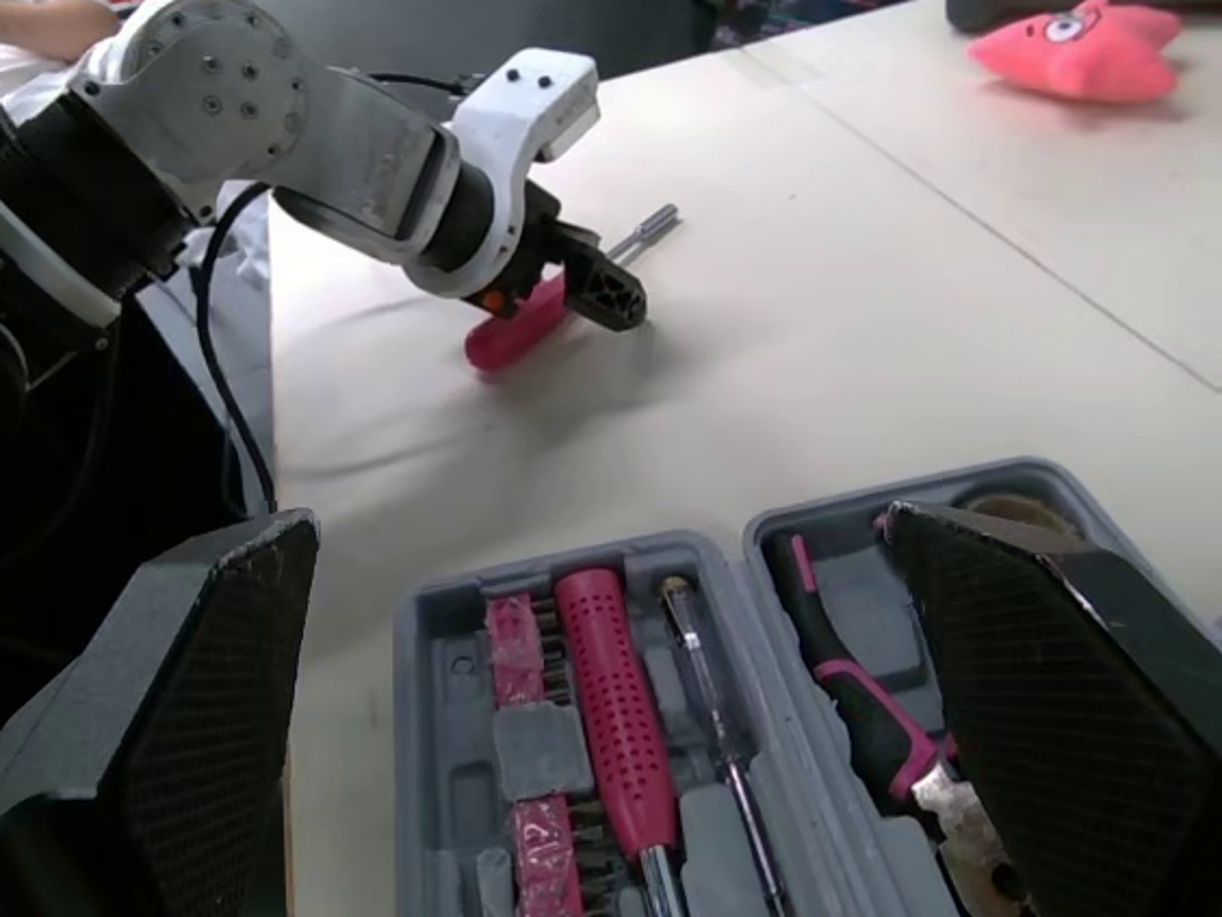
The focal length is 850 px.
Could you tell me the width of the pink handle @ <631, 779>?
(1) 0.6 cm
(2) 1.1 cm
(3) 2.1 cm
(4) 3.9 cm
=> 3
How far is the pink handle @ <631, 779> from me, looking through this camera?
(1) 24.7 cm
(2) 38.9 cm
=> 1
